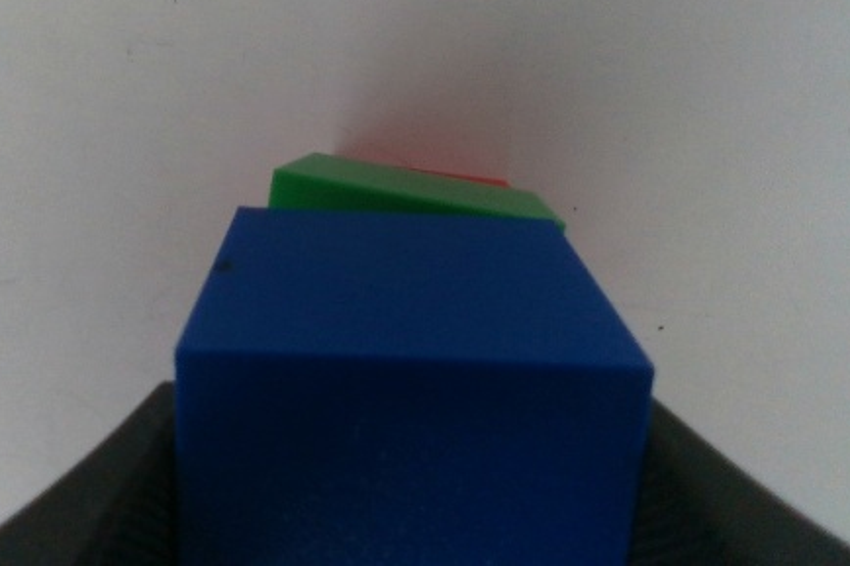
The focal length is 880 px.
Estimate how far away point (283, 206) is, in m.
0.17
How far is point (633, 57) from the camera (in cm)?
23.9
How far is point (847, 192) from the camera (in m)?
0.24
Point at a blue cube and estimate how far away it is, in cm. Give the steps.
Position in the image: (416, 371)
Edges: (177, 386), (651, 386)
Size in pixels = 651 - 177 = 474 px
Real size ≈ 5.3 cm
Distance = focal length * real size / size in pixels = 880 * 5.3 / 474 = 9.8 cm
